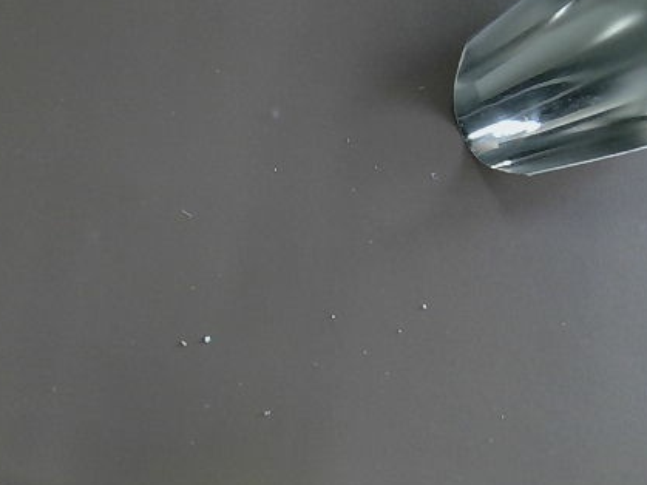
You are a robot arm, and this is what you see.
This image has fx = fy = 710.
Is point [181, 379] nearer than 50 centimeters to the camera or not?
Yes

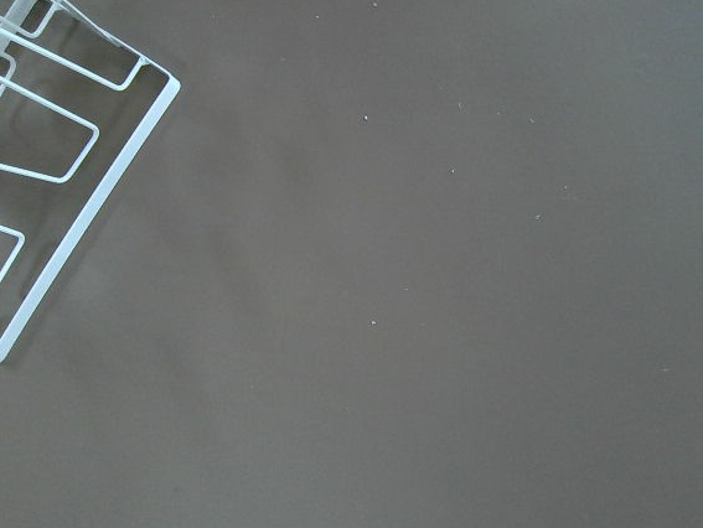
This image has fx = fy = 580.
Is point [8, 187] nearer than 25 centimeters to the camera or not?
No

